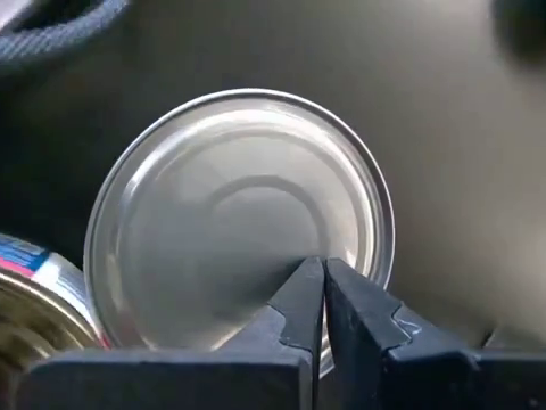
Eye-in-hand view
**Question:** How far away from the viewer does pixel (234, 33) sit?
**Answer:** Roughly 4.9 inches.

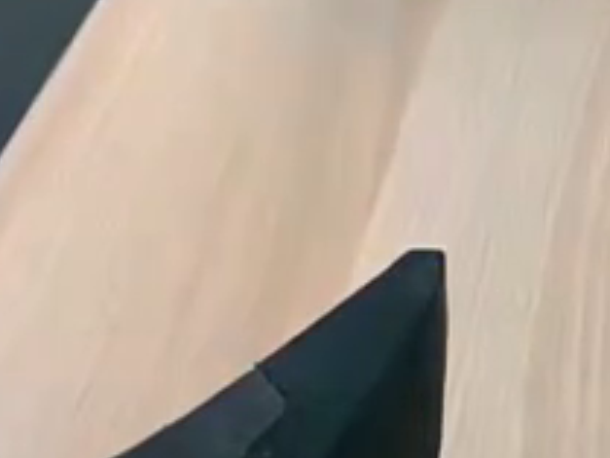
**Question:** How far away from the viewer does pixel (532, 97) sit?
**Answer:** Roughly 10.3 inches.

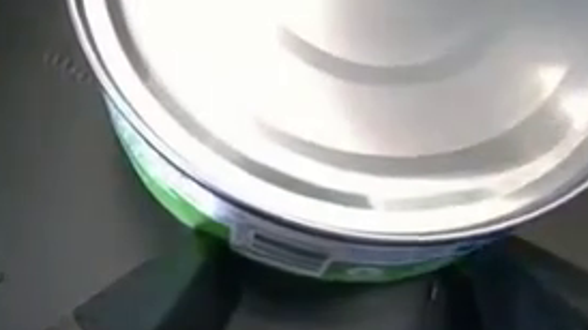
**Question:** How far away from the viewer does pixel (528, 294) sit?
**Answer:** Roughly 3.4 inches.

